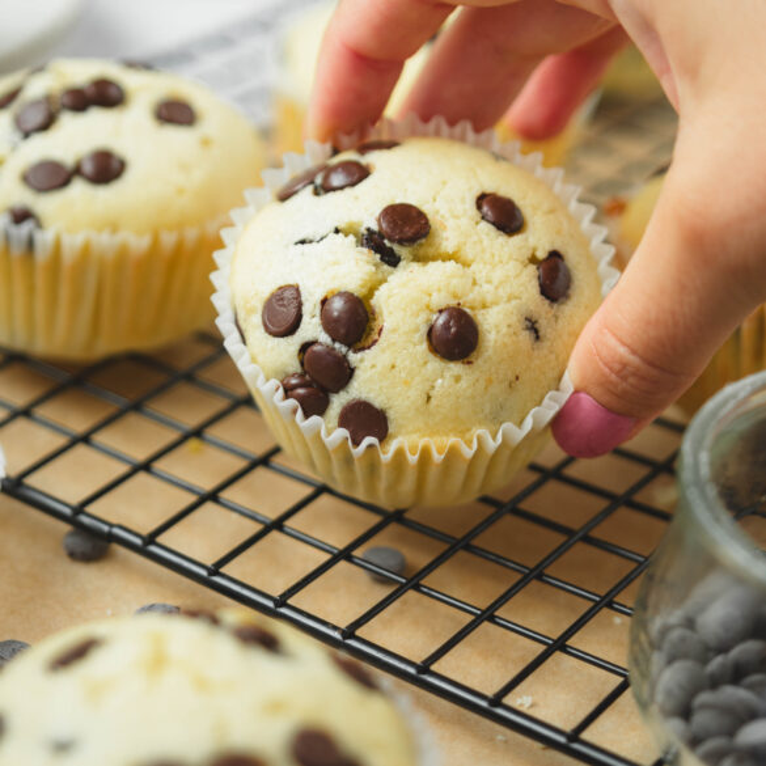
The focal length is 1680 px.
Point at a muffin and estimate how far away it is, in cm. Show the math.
Location: (410, 314)
Edges: (324, 477), (496, 144)
Span in pixels = √((496 − 324)² + (477 − 144)²) = 375 px
True span ≈ 6.5 cm
Distance from the camera = focal length × true span ÷ span in pixels = 1680 × 6.5 ÷ 375 = 29.1 cm
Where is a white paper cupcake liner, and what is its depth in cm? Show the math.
Location: (396, 458)
Edges: (400, 506), (403, 121)
Span in pixels = √((403 − 400)² + (506 − 121)²) = 385 px
True span ≈ 6.8 cm
Distance from the camera = focal length × true span ÷ span in pixels = 1680 × 6.8 ÷ 385 = 29.7 cm
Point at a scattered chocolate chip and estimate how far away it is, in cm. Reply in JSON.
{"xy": [345, 317], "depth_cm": 28.5}
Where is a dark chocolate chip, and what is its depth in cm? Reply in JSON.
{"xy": [453, 334], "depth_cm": 28.4}
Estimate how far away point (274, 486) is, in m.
0.324
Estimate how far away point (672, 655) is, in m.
0.244
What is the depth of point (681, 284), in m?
0.251
